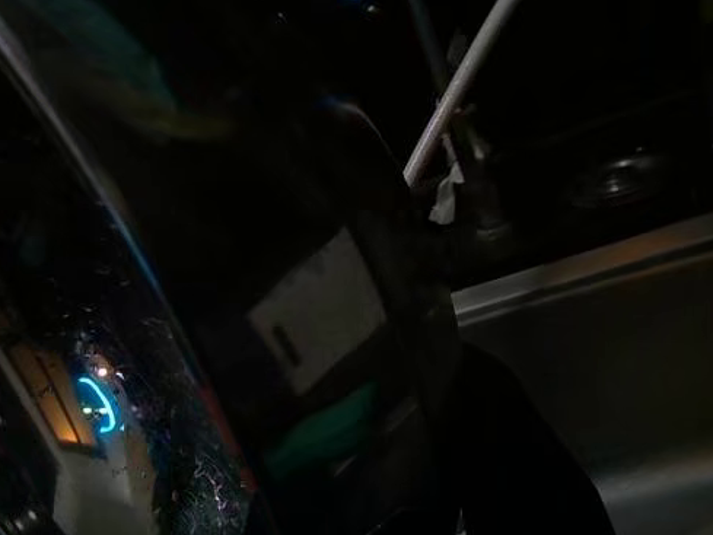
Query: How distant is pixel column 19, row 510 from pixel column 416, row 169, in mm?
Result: 265mm
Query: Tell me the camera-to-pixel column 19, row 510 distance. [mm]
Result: 176mm
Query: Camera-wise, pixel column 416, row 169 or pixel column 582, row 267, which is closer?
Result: pixel column 416, row 169
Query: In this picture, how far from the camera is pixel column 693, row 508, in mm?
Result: 410mm
